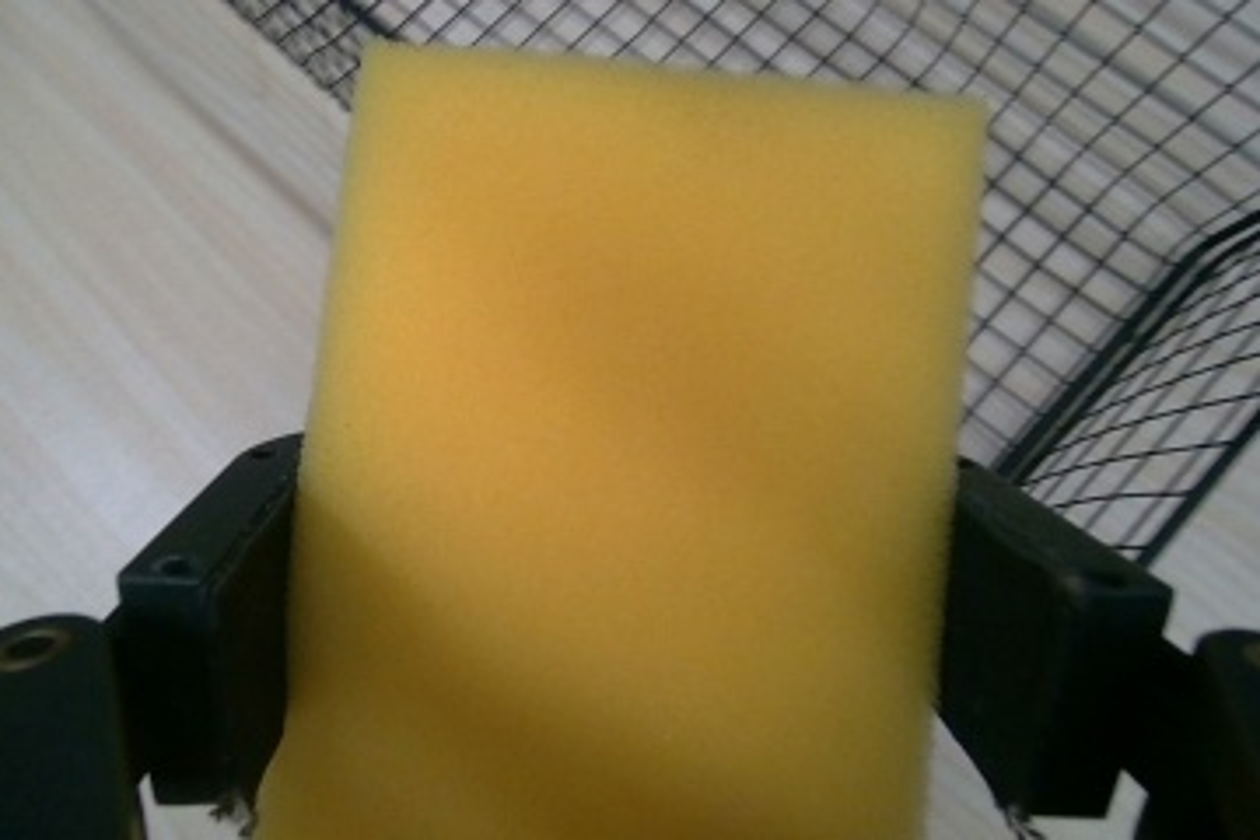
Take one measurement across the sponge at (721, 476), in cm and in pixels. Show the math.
Real span ≈ 6.8 cm
Edge pixels: (307, 438), (951, 497)
Span in the image = sqrt((951 - 307)^2 + (497 - 438)^2) = 647 px
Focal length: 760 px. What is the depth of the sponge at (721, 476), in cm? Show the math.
Depth = focal length * real span / span in the image = 760 * 6.8 / 647 = 8.0 cm
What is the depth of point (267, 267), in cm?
24.5
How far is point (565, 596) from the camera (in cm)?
7.7
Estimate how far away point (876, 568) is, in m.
0.08
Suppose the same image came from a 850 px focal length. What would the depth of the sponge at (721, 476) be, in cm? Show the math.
Depth = focal length * real span / span in the image = 850 * 6.8 / 647 = 8.9 cm
